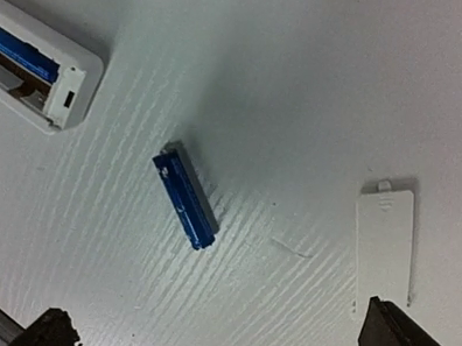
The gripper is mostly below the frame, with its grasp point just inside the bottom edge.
viewer distance to the blue battery @ <173, 163> - 158 mm.
left or right from the fingertips to the blue battery @ <173, 163> - Left.
